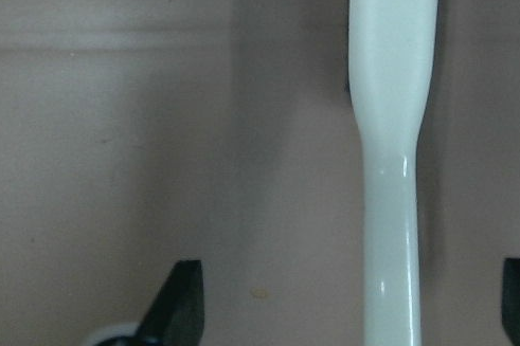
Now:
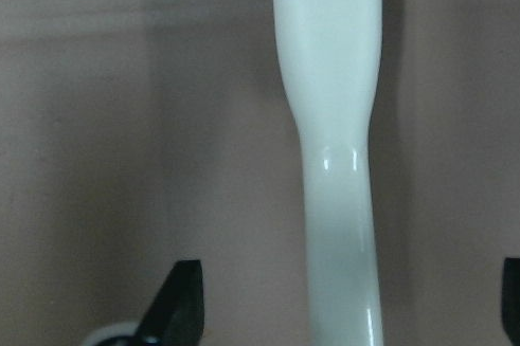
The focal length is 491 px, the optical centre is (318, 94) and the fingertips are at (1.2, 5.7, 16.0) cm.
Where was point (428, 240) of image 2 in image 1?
[453, 231]
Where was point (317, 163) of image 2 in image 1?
[375, 168]
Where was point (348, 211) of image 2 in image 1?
[398, 210]
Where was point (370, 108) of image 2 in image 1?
[419, 126]
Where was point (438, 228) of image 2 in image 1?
[462, 221]
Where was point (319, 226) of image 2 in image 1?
[374, 223]
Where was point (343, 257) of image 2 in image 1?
[392, 251]
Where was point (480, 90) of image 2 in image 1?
[504, 108]
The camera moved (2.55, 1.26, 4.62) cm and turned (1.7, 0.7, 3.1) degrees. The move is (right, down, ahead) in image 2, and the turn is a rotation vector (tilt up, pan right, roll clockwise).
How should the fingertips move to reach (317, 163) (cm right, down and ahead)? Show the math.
In image 1: (375, 168)
Lens distortion: small
With the camera's turn undone = (375, 168) rotated by (-1.7, -0.7, -3.1) degrees = (374, 180)
Parallax in x = 374 − 317 = 57 px
Pixels from centre = 374 − 318 = 56 px
Depth = (focal length × move right − pixels from centre × move ahead) / parallax = (491 × 2.55 − 56 × 4.62) / 57 = (1252.05 − 258.72) / 57 = 993.33 / 57 = 17.4 cm
Right of the camera = (x − centre x) × depth / focal length = (317 − 318) × 17.4 / 491 = 0.0 cm
Down from the camera = (y − centre y) × depth / focal length = (163 − 94) × 17.4 / 491 = 2.4 cm
Offset = (right, down, depth) − fingertips = (0.0, 2.4, 17.4) − (1.2, 5.7, 16.0) = (-1.2, -3.3, 1.4) cm
Is that point where the fingertips would close? no
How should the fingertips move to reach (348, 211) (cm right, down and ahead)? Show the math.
In image 1: (398, 210)
Lens distortion: small
With the camera's turn undone = (398, 210) rotated by (-1.7, -0.7, -3.1) degrees = (399, 221)
Parallax in x = 399 − 348 = 51 px
Pixels from centre = 399 − 318 = 81 px
Depth = (focal length × move right − pixels from centre × move ahead) / parallax = (491 × 2.55 − 81 × 4.62) / 51 = (1252.05 − 374.22) / 51 = 877.83 / 51 = 17.2 cm
Right of the camera = (x − centre x) × depth / focal length = (348 − 318) × 17.2 / 491 = 1.1 cm
Down from the camera = (y − centre y) × depth / focal length = (211 − 94) × 17.2 / 491 = 4.1 cm
Offset = (right, down, depth) − fingertips = (1.1, 4.1, 17.2) − (1.2, 5.7, 16.0) = (-0.1, -1.6, 1.2) cm
Is that point where the fingertips would close? maybe
